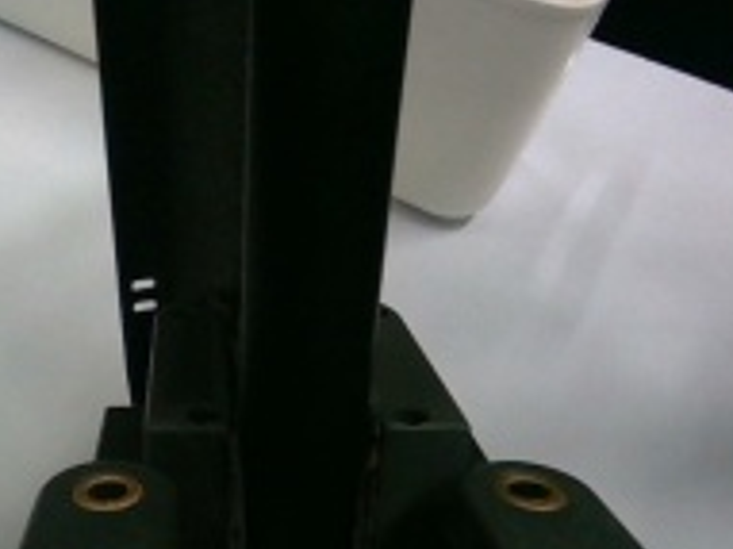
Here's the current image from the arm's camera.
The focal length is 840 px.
| pixel 297,82 distance to camera | 0.06m |
| camera-to-pixel 462,232 distance | 0.35m |
| depth gap pixel 489,44 vs pixel 354,405 | 0.22m |
| farther object (pixel 143,309 | pixel 370,355) | pixel 143,309 |
| depth of pixel 282,535 | 0.08m |
| direct distance pixel 282,535–pixel 370,355 | 0.02m |
